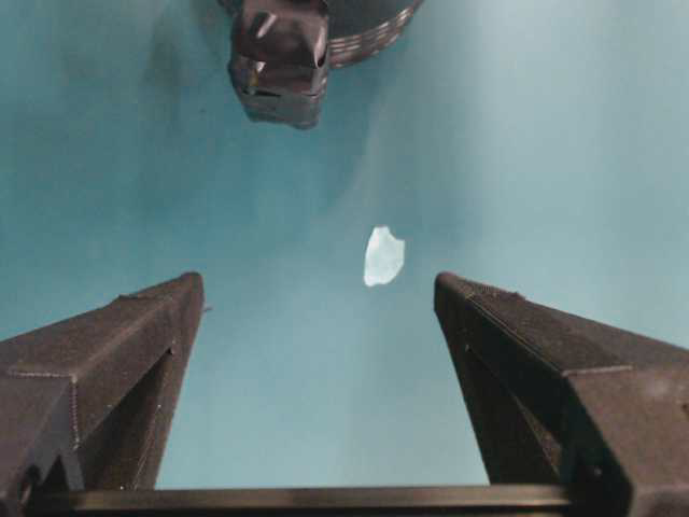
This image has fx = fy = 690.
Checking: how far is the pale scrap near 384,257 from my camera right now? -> roughly 21.2 centimeters
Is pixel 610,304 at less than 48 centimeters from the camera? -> yes
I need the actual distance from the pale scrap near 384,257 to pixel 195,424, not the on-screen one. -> roughly 7.7 centimeters
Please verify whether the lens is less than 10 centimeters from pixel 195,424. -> no
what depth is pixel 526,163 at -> roughly 21.4 centimeters
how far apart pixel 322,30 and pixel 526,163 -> roughly 9.8 centimeters
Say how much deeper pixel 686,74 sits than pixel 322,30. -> roughly 7.5 centimeters
